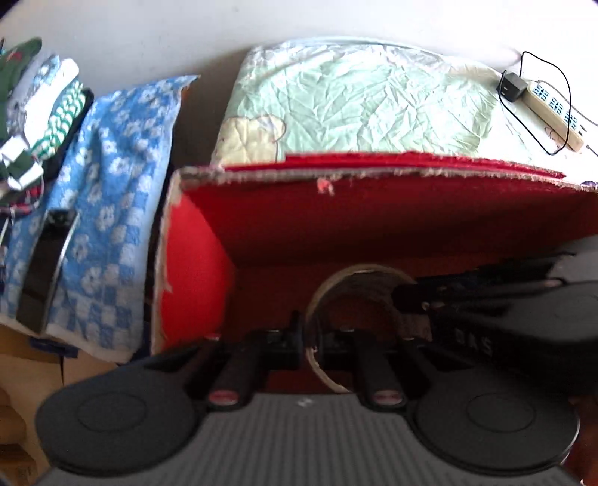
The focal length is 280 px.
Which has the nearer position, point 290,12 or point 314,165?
point 314,165

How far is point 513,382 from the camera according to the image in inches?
2.23

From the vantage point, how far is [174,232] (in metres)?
0.10

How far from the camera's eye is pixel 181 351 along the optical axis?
0.08 metres

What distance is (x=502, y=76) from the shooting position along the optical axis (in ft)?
1.07

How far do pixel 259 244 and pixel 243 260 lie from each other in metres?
0.03

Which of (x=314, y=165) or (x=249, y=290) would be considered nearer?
(x=314, y=165)

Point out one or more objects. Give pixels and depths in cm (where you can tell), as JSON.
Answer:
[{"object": "power strip", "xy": [553, 108]}, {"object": "pale green cloth", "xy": [366, 97], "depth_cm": 31.7}, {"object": "blue flowered towel", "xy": [112, 187], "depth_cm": 27.1}, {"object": "open red cardboard box", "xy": [374, 221], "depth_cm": 15.3}]

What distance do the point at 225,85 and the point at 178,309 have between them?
0.49 meters

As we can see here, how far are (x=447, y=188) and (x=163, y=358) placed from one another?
14.1 centimetres

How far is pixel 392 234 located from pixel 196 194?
0.390 feet

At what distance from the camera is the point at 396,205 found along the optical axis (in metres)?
0.14

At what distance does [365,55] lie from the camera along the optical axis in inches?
13.94

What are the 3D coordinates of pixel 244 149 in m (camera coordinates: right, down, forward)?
(-0.067, -0.105, 0.275)

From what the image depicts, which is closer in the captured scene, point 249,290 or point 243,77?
point 249,290

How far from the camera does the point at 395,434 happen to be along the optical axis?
4.7 cm

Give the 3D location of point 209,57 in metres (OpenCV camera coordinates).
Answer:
(-0.176, -0.340, 0.386)

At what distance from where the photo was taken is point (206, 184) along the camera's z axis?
11.0cm
